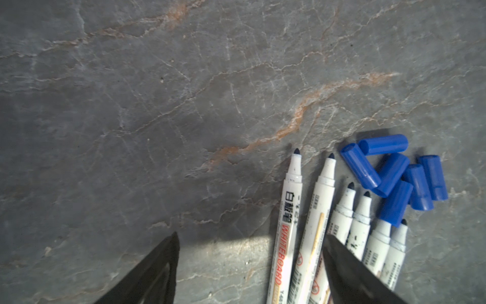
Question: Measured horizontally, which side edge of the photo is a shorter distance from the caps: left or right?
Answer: right

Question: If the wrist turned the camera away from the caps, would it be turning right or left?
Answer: left

